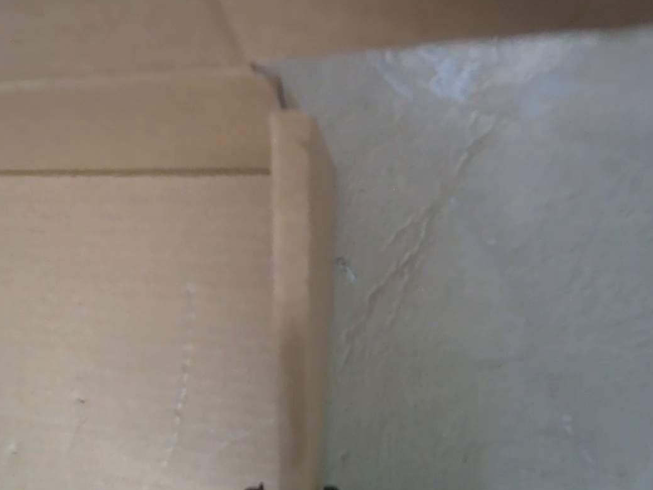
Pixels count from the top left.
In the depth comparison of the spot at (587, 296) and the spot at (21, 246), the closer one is the spot at (587, 296).
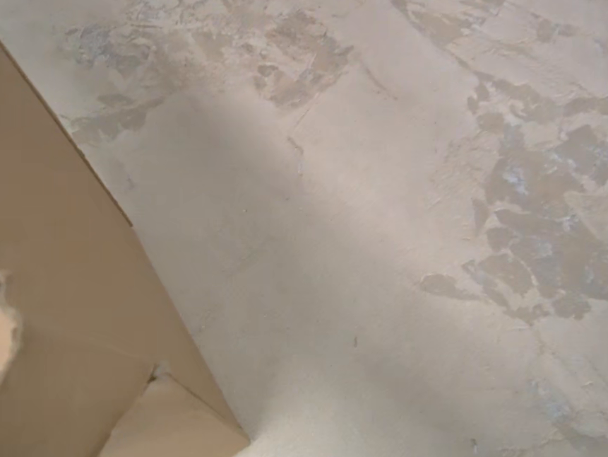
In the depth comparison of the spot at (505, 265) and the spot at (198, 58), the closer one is the spot at (505, 265).
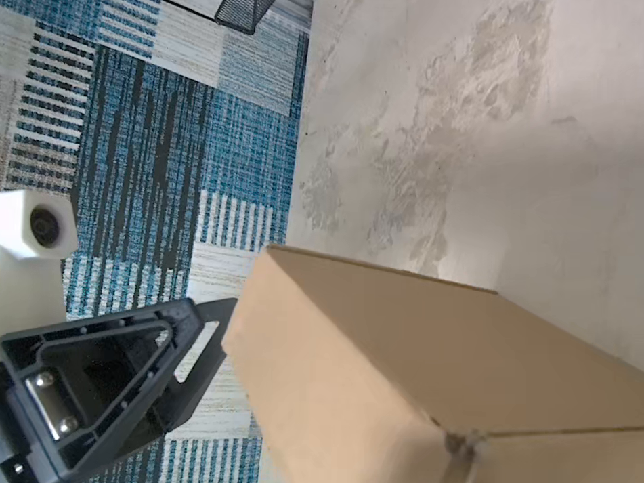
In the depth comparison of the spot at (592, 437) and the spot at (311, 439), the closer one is the spot at (592, 437).
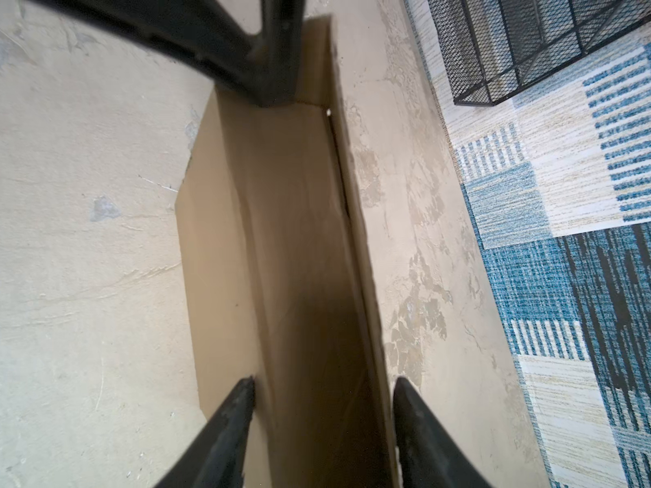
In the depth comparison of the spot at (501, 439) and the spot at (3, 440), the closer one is the spot at (3, 440).
